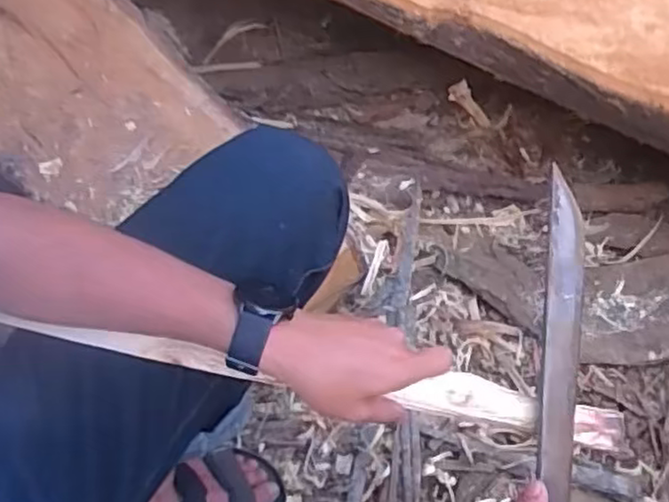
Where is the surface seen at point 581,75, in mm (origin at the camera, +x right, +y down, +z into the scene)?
(294, -210, 798)

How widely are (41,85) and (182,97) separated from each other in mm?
193

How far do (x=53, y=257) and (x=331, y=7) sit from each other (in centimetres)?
83.8

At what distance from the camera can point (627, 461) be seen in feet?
2.770

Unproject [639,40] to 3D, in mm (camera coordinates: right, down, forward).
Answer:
(355, -245, 777)

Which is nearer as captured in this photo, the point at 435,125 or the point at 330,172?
the point at 330,172

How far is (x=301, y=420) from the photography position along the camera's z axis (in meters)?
0.934

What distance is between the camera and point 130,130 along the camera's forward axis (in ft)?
2.894

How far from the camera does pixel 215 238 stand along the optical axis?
52.9 centimetres

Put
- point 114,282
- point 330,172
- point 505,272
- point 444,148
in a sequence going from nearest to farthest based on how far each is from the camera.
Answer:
point 114,282
point 330,172
point 505,272
point 444,148

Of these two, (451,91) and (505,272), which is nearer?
(505,272)

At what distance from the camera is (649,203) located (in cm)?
100.5

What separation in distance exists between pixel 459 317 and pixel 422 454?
196 millimetres

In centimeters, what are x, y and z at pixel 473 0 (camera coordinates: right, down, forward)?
(16.9, -30.3, 82.0)

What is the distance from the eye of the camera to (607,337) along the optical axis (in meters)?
0.901

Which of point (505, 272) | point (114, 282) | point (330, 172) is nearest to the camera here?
point (114, 282)

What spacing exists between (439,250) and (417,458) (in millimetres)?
291

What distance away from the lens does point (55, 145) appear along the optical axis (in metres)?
0.898

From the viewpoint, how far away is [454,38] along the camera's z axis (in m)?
0.847

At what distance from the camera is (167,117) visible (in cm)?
87.7

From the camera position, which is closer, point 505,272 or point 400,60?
point 505,272

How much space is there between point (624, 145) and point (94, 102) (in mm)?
786

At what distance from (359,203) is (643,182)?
1.427ft
